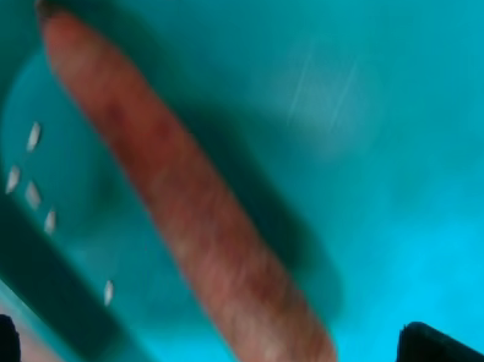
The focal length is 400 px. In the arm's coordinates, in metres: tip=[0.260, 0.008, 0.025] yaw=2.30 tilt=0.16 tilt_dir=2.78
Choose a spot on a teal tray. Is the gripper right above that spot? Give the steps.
Teal tray: at (384, 98)
Going straight down, the gripper lands at: (202, 318)
Error right in the picture ~ 0.053 m
Error up in the picture ~ 0.052 m
Picture right, in the arm's axes = (cos(yaw), sin(yaw)) = (cos(2.30), sin(2.30)) = (-0.666, 0.746)
Picture up, in the arm's axes = (-sin(yaw), cos(yaw)) = (-0.746, -0.666)
Move = error right * picture right + error up * picture up = 0.053 * (-0.666, 0.746) + 0.052 * (-0.746, -0.666) = (-0.074, 0.005) m
New position = tip + move = (0.260, 0.008) + (-0.074, 0.005) = (0.186, 0.013) m
Length of the move = sqrt((-0.074)**2 + 0.005**2) = 0.074 m
Lined up (within 0.02 m)? 0.074 >= 0.02, so no
